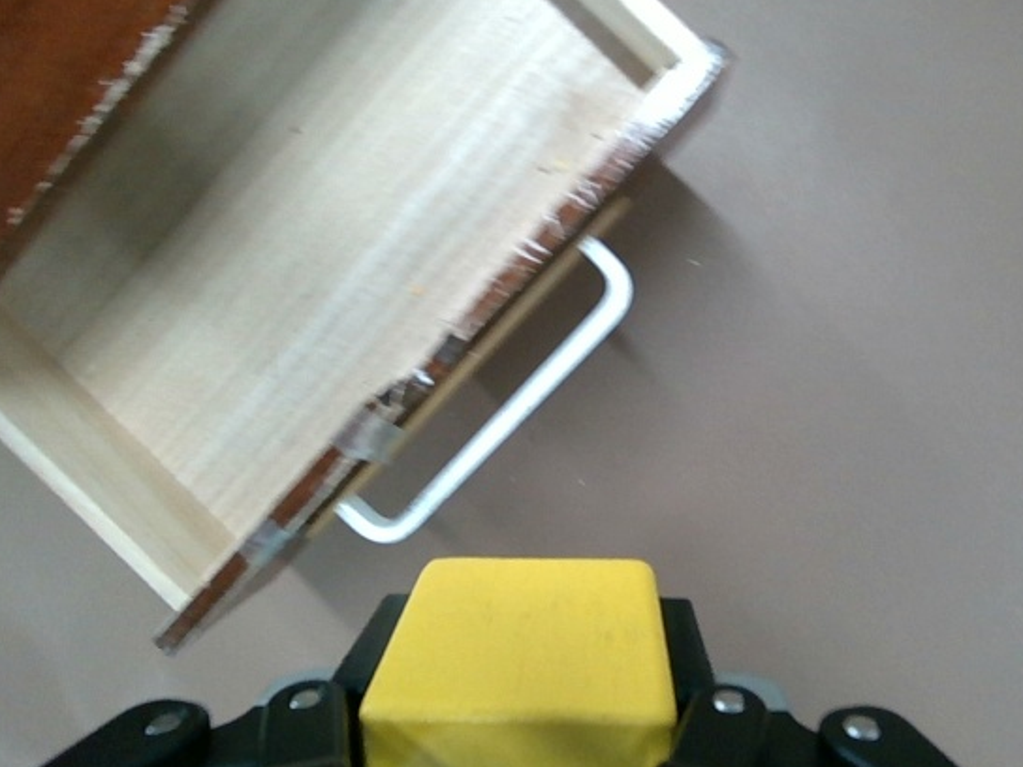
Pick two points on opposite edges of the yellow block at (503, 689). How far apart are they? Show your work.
True size ≈ 5.0 cm
Edge pixels: (369, 689), (672, 689)
Size in the image = 672 - 369 = 303 px
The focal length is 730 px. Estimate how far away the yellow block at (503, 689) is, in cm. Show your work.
Depth = focal length × true size / size in the image = 730 × 5.0 / 303 = 12.0 cm
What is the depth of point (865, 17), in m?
0.414
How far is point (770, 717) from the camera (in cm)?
11.7
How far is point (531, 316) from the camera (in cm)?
45.2
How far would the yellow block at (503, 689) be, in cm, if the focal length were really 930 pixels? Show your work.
Depth = focal length × true size / size in the image = 930 × 5.0 / 303 = 15.3 cm
